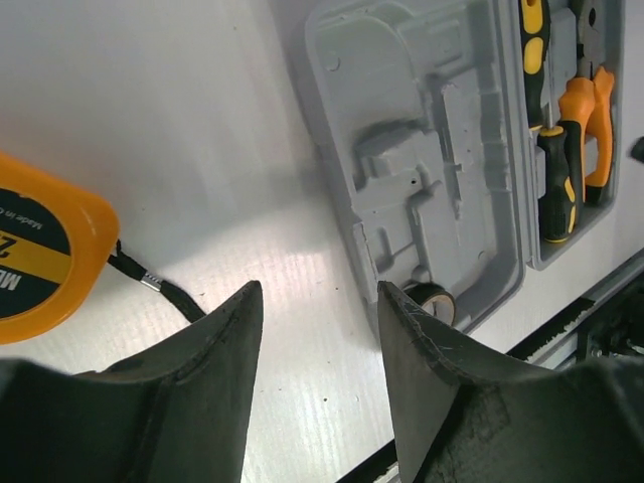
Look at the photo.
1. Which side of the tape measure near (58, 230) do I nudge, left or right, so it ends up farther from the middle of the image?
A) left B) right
B)
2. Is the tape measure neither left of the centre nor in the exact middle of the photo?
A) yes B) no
B)
